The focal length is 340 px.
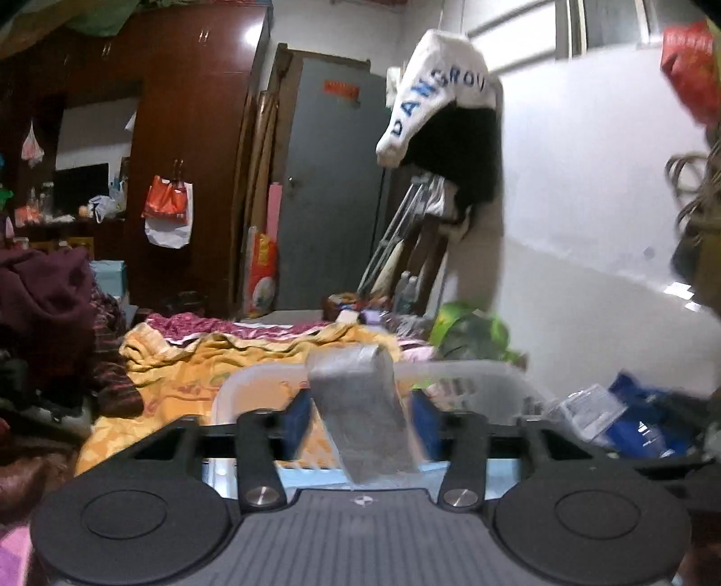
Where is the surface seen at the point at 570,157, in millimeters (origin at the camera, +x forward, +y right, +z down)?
(779, 631, -488)

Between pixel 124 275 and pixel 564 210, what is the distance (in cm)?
242.9

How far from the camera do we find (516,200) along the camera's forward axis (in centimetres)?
104.7

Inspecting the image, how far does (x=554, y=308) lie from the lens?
889 mm

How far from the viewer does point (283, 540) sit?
4.9cm

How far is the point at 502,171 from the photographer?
1.112 m

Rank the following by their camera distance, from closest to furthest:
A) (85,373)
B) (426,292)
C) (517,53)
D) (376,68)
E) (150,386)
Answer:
(85,373) → (150,386) → (517,53) → (426,292) → (376,68)

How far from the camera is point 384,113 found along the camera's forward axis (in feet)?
7.388

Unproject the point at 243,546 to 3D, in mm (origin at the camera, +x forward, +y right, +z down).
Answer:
(47, -21, 40)

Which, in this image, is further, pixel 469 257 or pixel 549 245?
pixel 469 257

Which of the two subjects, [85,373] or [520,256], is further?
[520,256]

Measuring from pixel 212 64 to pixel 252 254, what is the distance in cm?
139.5

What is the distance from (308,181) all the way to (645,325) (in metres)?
2.294

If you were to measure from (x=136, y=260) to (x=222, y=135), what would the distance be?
1010 mm

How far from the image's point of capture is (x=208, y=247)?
2.018 metres

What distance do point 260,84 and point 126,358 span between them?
2.275m

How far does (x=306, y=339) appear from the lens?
42.48 inches

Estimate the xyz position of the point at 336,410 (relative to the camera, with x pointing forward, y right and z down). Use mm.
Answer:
(134, -10, 37)

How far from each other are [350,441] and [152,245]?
2297 mm

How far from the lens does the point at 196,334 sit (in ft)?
3.229

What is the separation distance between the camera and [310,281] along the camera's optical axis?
2.599 meters

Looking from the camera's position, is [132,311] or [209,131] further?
[209,131]

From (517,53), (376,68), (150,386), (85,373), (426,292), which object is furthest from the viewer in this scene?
(376,68)
